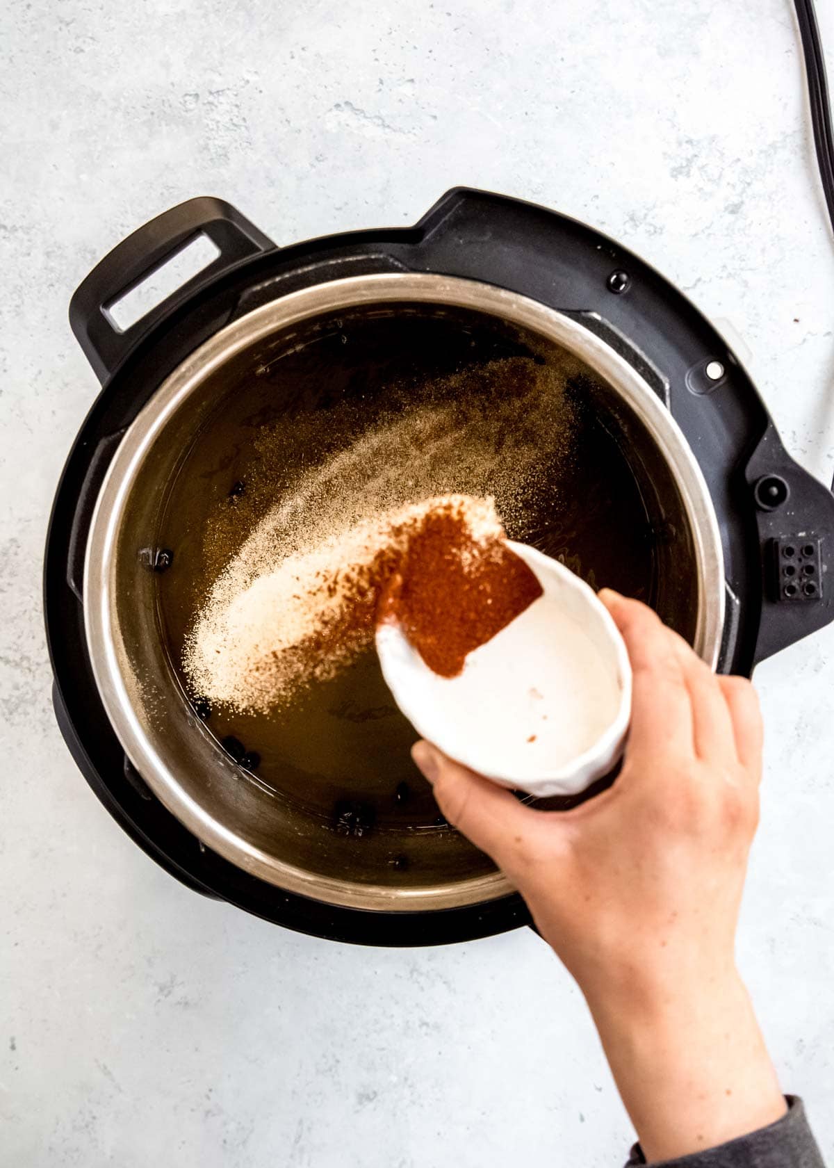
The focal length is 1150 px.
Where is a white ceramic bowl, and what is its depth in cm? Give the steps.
Location: (526, 690)
Edge pixels: (402, 709), (629, 674)
Size in pixels = √((629 − 402)² + (709 − 674)²) = 230 px
Actual size ≈ 7.3 cm
Distance = focal length × actual size ÷ size in pixels = 1150 × 7.3 ÷ 230 = 36.5 cm
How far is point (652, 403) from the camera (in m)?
0.39
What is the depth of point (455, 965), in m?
0.50
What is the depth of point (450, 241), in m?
0.40
